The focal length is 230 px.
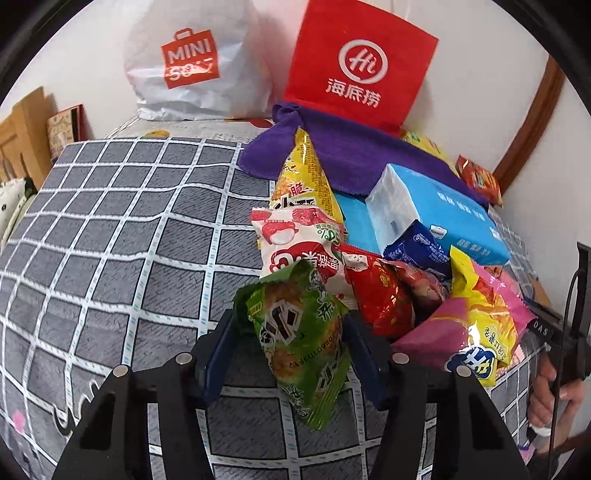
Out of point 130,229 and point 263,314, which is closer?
point 263,314

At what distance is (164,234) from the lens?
0.146 meters

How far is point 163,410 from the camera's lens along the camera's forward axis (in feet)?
0.155

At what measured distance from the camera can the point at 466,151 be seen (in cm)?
45.4

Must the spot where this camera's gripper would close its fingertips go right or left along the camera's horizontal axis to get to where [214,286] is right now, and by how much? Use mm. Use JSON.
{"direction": "left", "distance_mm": 47}

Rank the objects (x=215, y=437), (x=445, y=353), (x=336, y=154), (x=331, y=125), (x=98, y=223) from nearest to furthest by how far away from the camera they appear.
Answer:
(x=215, y=437) < (x=445, y=353) < (x=98, y=223) < (x=336, y=154) < (x=331, y=125)

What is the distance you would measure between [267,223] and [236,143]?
0.499ft

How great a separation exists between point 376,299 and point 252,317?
2.98 inches

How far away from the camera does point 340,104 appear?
0.324 meters

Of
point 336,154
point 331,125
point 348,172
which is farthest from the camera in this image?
point 331,125

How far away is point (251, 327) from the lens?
0.338ft

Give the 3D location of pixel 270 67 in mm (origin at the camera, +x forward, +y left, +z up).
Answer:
(334, 42, 376)

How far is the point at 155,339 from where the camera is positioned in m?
0.102

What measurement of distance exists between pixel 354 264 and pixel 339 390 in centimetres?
7.8

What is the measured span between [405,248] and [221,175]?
171mm

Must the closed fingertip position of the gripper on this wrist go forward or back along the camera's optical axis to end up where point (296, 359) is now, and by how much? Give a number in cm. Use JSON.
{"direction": "back", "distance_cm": 4.5}

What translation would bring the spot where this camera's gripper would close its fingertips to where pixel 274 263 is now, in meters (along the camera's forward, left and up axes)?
(0.002, 0.010, 0.031)

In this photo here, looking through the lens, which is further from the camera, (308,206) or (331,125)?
(331,125)

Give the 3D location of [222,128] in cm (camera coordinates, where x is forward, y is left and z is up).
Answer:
(28.7, 10.2, 19.0)

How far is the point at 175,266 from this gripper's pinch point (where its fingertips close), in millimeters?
80

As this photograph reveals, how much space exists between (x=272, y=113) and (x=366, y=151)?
171 millimetres

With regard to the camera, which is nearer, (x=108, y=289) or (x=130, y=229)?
(x=108, y=289)

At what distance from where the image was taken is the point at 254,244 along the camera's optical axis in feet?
0.536

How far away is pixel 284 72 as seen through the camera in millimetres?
339

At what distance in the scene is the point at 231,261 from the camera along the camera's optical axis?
0.490 ft

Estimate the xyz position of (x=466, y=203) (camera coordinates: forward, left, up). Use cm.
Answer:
(18.0, -18.1, 5.5)

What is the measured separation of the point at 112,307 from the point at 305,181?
0.153 meters
